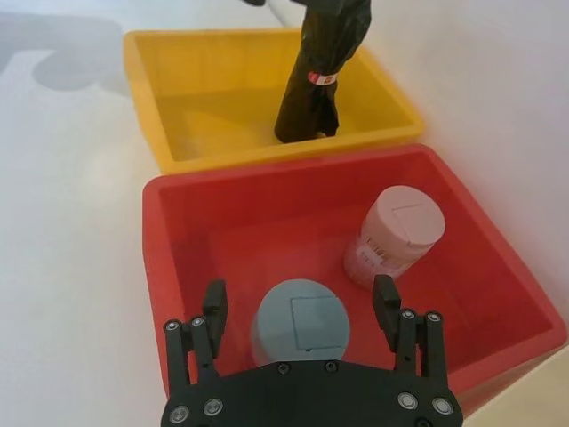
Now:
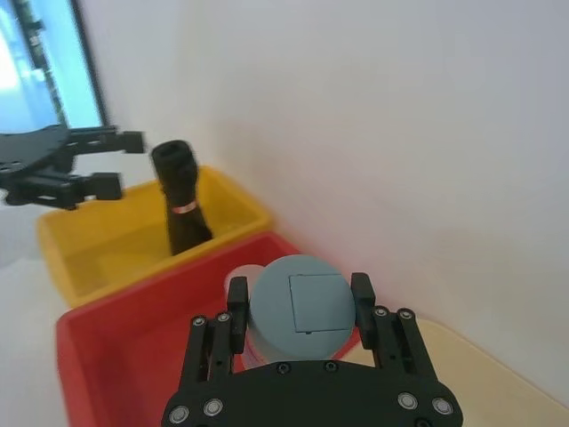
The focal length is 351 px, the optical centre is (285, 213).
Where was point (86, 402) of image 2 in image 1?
[177, 315]
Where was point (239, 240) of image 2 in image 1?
[383, 146]
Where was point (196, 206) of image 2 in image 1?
[335, 82]
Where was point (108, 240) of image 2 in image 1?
[199, 93]
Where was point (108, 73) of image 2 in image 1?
out of view
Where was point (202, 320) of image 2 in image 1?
on the gripper
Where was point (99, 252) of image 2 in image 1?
[187, 104]
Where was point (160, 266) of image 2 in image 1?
[281, 150]
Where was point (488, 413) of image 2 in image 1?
out of view
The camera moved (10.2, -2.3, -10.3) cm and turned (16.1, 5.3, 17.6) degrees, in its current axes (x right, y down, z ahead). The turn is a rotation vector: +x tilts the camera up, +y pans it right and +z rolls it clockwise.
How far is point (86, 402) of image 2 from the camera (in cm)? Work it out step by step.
Match in image 1: (177, 315)
Lens distortion: small
With the camera's turn undone = (177, 315) rotated by (-16.1, -5.3, -17.6) degrees = (181, 480)
Disparity in x = 181 - 86 = 95 px
Pixels from centre = 181 - 285 = -104 px
Depth = (focal length × move right - pixels from centre × move ahead) / disparity = (351 × 10.2 - (-104) × (-10.3)) / 95 = (3580.2 - 1071.2) / 95 = 2509 / 95 = 26.4 cm
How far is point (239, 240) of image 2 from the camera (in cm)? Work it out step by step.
Match in image 1: (383, 146)
Lens distortion: small
With the camera's turn undone = (383, 146) rotated by (-16.1, -5.3, -17.6) degrees = (338, 224)
Disparity in x = 338 - 239 = 99 px
Pixels from centre = 338 - 285 = 53 px
Depth = (focal length × move right - pixels from centre × move ahead) / disparity = (351 × 10.2 - 53 × (-10.3)) / 99 = (3580.2 - (-545.9)) / 99 = 4126.1 / 99 = 41.7 cm
